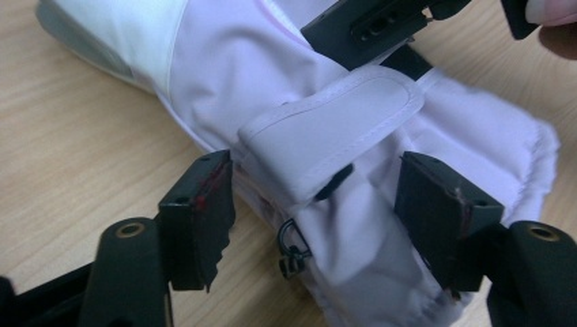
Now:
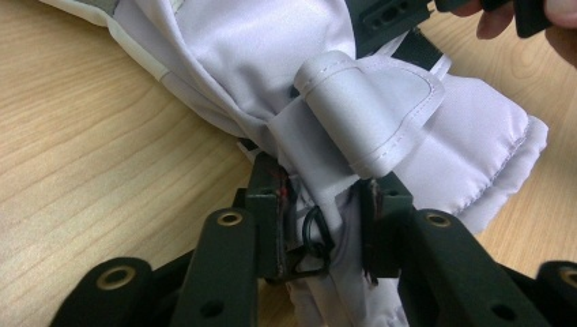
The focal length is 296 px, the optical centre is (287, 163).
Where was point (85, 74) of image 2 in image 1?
[152, 127]
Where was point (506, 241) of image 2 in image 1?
hidden
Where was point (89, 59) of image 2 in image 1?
[155, 115]
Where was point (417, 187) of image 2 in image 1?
hidden
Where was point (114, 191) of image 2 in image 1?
hidden
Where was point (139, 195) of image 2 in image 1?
hidden
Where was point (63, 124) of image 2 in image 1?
[136, 167]
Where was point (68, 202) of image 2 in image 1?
hidden
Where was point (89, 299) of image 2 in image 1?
on the gripper
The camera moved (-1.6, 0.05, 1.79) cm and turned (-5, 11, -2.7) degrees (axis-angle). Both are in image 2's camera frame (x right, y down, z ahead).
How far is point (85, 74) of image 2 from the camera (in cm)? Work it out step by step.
Match in image 1: (152, 127)
Lens distortion: small
With the camera's turn undone = (152, 127) rotated by (5, -11, 2.7) degrees = (75, 86)
Parallax in y = 86 − 74 = 12 px
Pixels from centre = 86 − 163 = -77 px
Depth = (focal length × move down − pixels from centre × move ahead) / parallax = (296 × 0.05 − (-77) × 1.79) / 12 = (14.8 − (-137.83)) / 12 = 152.63 / 12 = 12.7 cm
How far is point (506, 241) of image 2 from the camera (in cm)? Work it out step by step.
Match in image 1: hidden, so can't triangulate
Depth ≈ 15.2 cm
